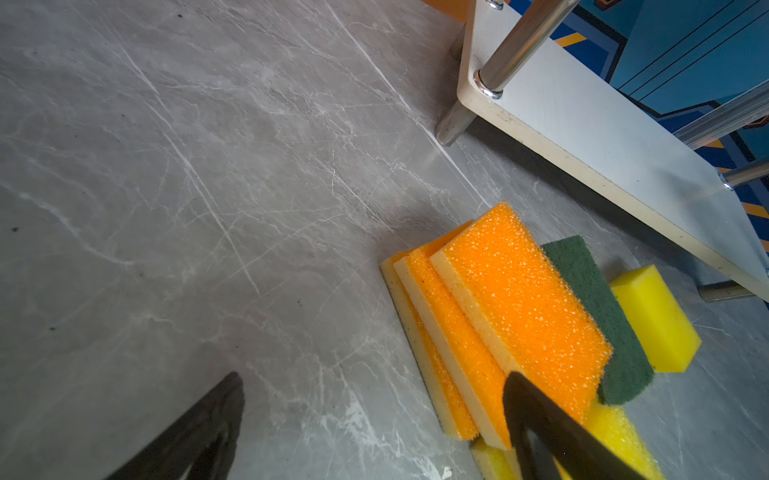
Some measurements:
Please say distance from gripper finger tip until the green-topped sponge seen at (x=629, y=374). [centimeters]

21.1

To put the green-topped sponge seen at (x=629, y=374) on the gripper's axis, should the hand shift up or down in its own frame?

down

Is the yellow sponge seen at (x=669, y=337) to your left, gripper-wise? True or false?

false

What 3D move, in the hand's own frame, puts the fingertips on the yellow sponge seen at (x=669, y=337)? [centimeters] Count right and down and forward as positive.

[29.3, 11.6, 13.1]

